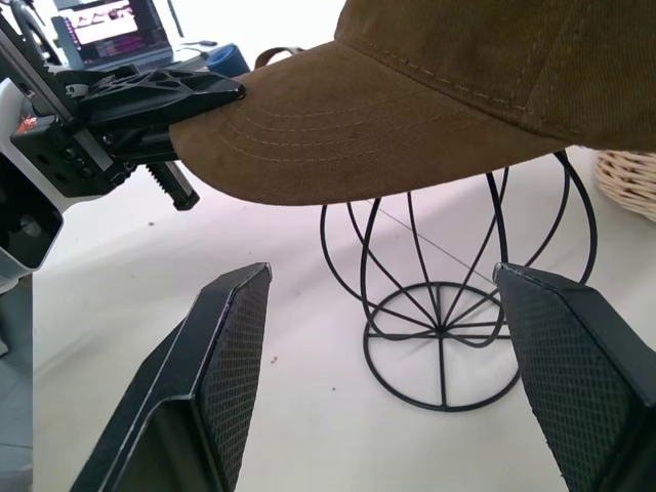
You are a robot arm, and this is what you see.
Input: Measure the surface at (248, 137) to the hat stand located at (451, 297), straight line.
A. 96.5 cm B. 26.2 cm C. 50.2 cm D. 13.6 cm
Output: B.
Input: I need to know which is nearer the camera, the hat stand located at (451, 297) or the surface at (106, 138).
A. the hat stand located at (451, 297) B. the surface at (106, 138)
Output: B.
Input: What's the range from the camera to the surface at (407, 85)?
A. 14.5 cm B. 30.1 cm C. 129.5 cm D. 62.4 cm
Output: A.
Input: Camera distance of the surface at (394, 171)?
A. 1.7 cm B. 13.3 cm C. 3.4 cm D. 6.7 cm
Output: B.
Input: Estimate, in the real 3D scene, the distance from the surface at (342, 118) to the surface at (106, 138).
A. 47.8 cm B. 23.2 cm C. 11.3 cm D. 5.5 cm
Output: C.
Input: How much distance separates the camera from the surface at (198, 352)?
A. 0.8 cm B. 1.6 cm C. 6.4 cm D. 3.2 cm
Output: C.
Input: the depth at the surface at (321, 69)?
A. 10.7 cm B. 16.4 cm C. 7.0 cm
Output: B.
